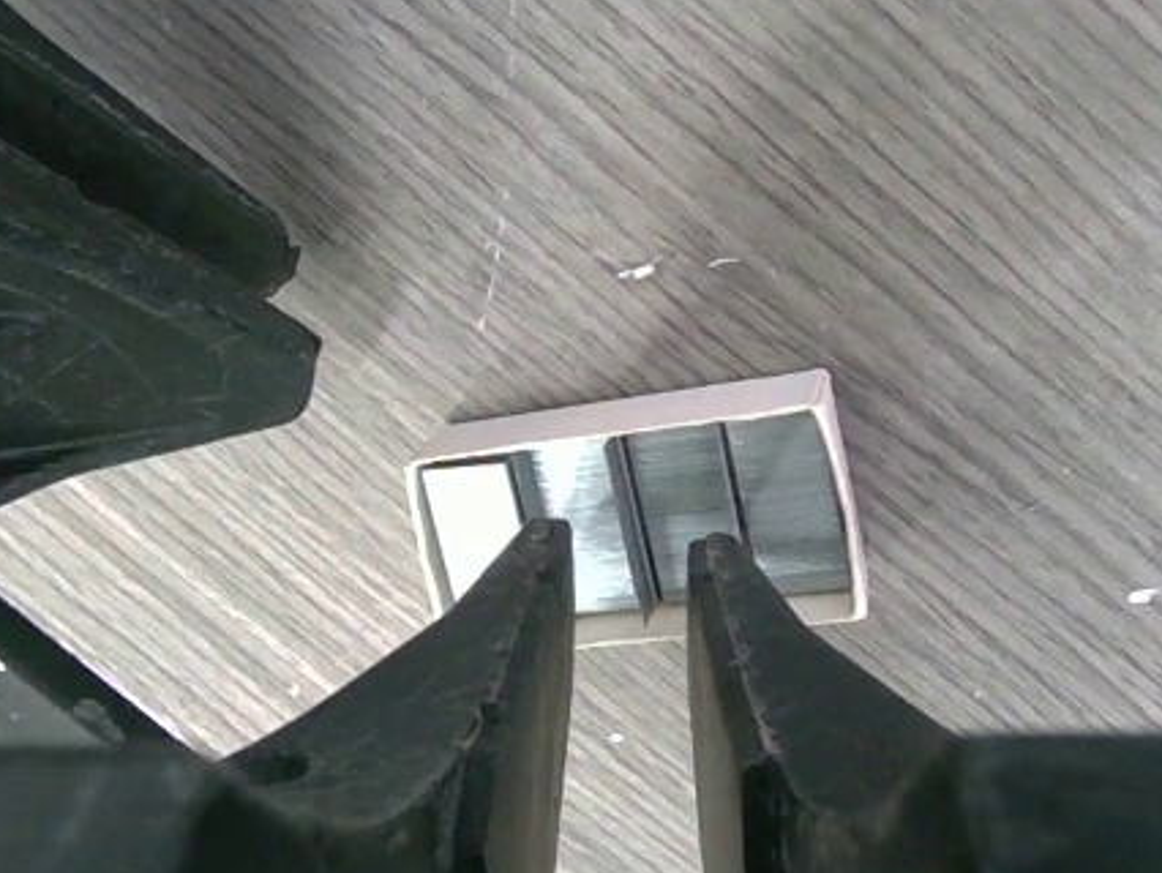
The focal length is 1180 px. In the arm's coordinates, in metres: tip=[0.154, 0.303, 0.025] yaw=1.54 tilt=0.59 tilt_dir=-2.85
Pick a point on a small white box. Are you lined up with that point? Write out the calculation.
Small white box: pixel (795, 394)
Where the gripper would land: (632, 543)
Error right in the image ≈ 0.020 m
Error up in the image ≈ 0.021 m
Image right, in the arm's axes = (cos(yaw), sin(yaw)) = (cos(1.54), sin(1.54)) = (0.031, 1.000)
Image up, in the arm's axes = (-sin(yaw), cos(yaw)) = (-1.000, 0.031)
Move = error right × image right + error up × image up = 0.020 × (0.031, 1.000) + 0.021 × (-1.000, 0.031) = (-0.020, 0.021) m
Goal = tip + move = (0.154, 0.303) + (-0.020, 0.021) = (0.134, 0.324) m
Distance to move = √((-0.020)² + 0.021²) = 0.029 m
Lined up (within 0.02 m)? 0.029 ≥ 0.02, so no
